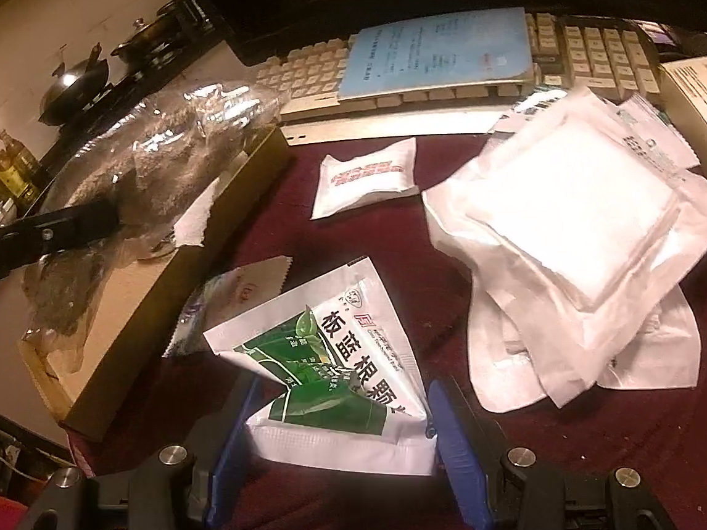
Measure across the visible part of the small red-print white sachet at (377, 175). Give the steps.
Physical size ≈ 7.3 cm
Endpoints: (317, 188), (414, 168)
Size in pixels = √((414 − 317)² + (188 − 168)²) = 99 px
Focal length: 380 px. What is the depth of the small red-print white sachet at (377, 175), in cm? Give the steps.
Distance = focal length × physical size ÷ size in pixels = 380 × 7.3 ÷ 99 = 28.0 cm
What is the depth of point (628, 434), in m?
0.114
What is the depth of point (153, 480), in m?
0.063
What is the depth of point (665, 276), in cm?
11.6
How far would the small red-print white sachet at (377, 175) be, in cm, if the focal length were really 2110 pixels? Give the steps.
Distance = focal length × physical size ÷ size in pixels = 2110 × 7.3 ÷ 99 = 155.6 cm
